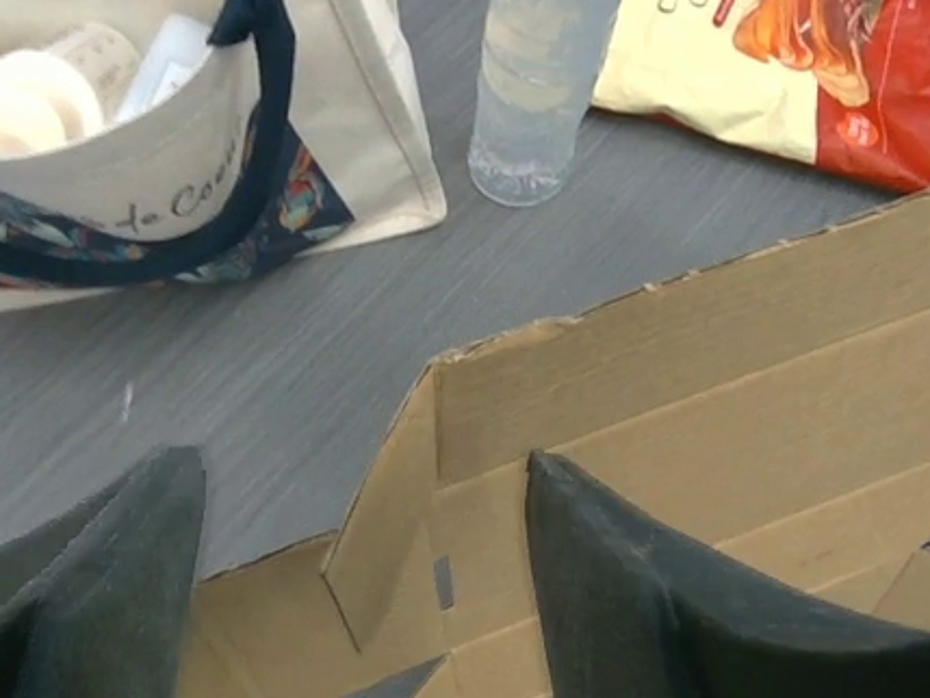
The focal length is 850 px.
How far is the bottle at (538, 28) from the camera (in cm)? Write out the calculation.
Physical size ~ 6.0 cm
Edge pixels: (489, 14), (606, 47)
Apparent size = sqrt((606 - 489)**2 + (47 - 14)**2) = 122 px
Depth = focal length * physical size / apparent size = 850 * 6.0 / 122 = 41.8 cm
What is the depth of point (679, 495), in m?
0.213
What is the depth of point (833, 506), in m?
0.252
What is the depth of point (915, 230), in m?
0.166
